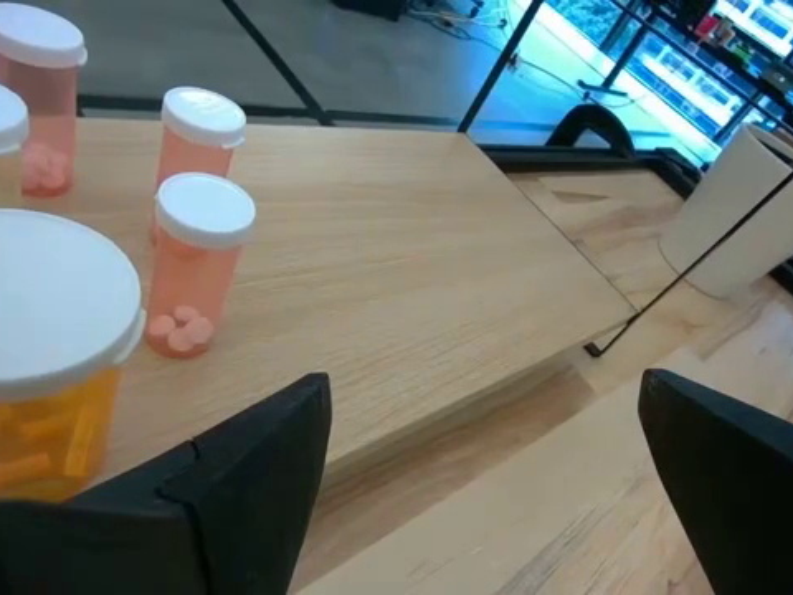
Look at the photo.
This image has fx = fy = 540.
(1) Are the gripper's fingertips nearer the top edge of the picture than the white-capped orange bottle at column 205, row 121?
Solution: no
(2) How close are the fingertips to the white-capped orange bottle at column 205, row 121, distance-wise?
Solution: 13.3 centimetres
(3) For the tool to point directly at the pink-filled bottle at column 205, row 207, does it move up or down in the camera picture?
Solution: up
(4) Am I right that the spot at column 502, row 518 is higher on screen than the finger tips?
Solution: no
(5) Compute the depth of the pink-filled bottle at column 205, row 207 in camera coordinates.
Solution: 14.9 centimetres
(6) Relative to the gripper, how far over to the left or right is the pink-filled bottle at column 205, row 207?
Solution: left 7.5 centimetres
